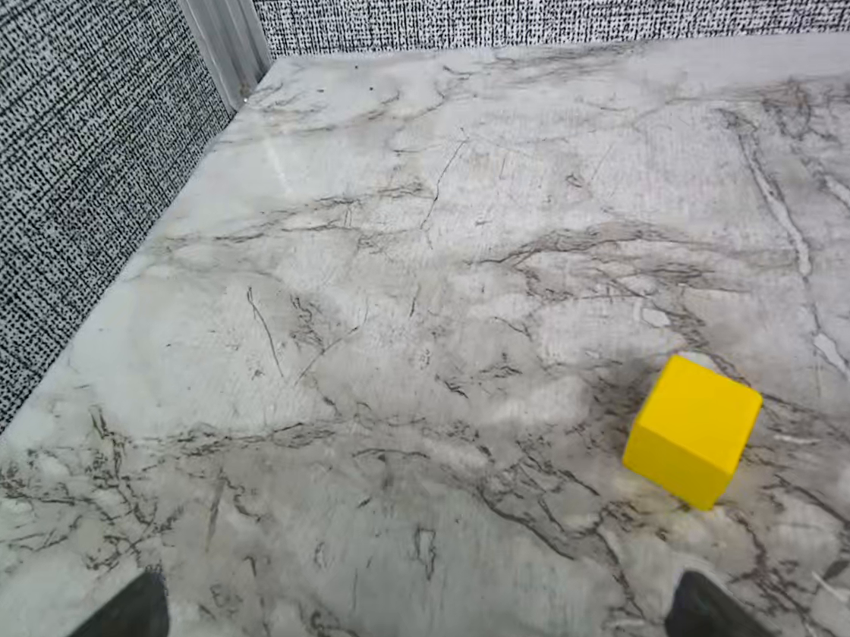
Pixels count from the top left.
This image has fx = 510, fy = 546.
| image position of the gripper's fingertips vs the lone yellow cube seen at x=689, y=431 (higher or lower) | lower |
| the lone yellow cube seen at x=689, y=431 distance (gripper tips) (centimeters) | 10.5 |
